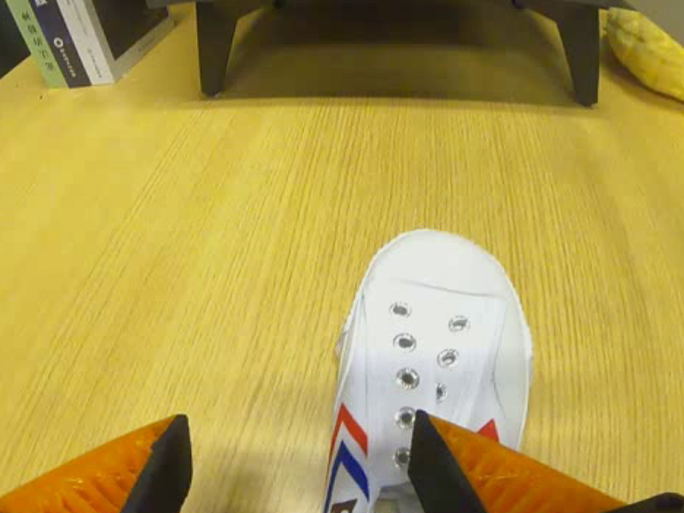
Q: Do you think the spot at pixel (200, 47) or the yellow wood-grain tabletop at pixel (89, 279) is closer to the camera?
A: Going with the yellow wood-grain tabletop at pixel (89, 279).
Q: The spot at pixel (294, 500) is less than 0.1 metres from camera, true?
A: no
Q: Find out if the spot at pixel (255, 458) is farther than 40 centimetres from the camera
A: no
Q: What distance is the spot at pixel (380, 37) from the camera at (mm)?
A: Roughly 402 millimetres.
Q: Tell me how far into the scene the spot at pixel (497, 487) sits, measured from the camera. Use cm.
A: 10.4 centimetres from the camera.
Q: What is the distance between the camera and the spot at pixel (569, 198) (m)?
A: Maybe 0.264 metres.
